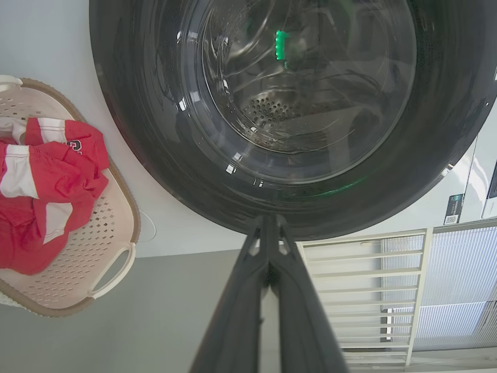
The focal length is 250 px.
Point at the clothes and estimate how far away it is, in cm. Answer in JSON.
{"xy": [15, 197], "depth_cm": 29.7}
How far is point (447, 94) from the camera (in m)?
0.303
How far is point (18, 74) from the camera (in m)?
0.371
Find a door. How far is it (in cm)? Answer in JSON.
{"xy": [455, 130], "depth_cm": 31.6}
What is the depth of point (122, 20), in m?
0.287
